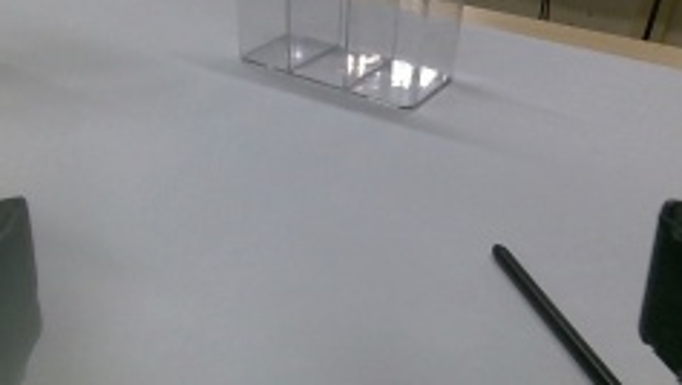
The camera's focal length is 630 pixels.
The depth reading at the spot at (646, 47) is 495 millimetres.
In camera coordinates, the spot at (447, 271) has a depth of 240 millimetres.
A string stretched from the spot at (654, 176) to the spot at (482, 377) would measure 156 millimetres.
